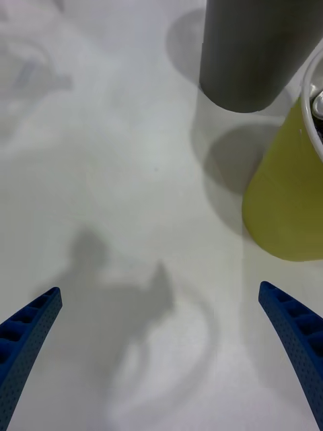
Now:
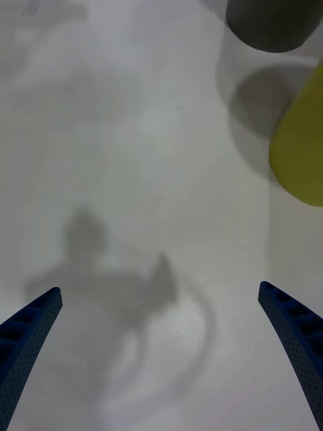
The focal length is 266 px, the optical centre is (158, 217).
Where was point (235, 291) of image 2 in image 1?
[212, 348]
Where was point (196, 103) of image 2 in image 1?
[172, 163]
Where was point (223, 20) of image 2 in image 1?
[196, 84]
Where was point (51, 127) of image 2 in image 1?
[36, 191]
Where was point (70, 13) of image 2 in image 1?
[56, 82]
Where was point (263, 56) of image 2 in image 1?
[234, 116]
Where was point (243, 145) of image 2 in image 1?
[217, 202]
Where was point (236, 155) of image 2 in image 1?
[211, 213]
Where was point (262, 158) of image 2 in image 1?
[236, 214]
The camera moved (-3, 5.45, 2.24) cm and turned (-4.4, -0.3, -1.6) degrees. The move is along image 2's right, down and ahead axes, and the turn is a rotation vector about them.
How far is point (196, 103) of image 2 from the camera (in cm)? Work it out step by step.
In image 1: (172, 163)
Lens distortion: small
Without the rotation = (172, 163) rotated by (4.4, 0.3, 1.6) degrees = (175, 142)
Shift in y = 142 − 103 = 39 px
Pixels from centre = 142 − 217 = -75 px
Depth = (focal length × move down − pixels from centre × move ahead) ÷ shift = (266 × 5.45 − (-75) × 2.24) ÷ 39 = (1449.7 − (-168)) ÷ 39 = 1617.7 ÷ 39 = 41.5 cm
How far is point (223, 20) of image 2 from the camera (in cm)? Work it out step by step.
In image 1: (196, 84)
Lens distortion: too large to triangulate
Estimated depth ≈ 44.9 cm
